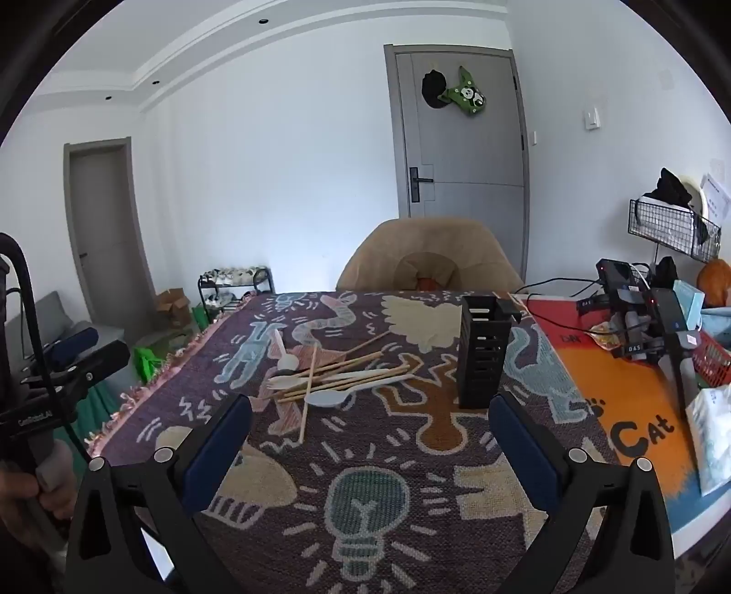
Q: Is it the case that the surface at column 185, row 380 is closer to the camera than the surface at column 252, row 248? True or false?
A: True
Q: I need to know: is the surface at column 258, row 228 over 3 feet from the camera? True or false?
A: True
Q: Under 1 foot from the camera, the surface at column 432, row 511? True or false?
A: True
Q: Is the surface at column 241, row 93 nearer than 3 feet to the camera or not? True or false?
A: False
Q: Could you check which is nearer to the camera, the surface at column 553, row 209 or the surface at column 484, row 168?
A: The surface at column 553, row 209
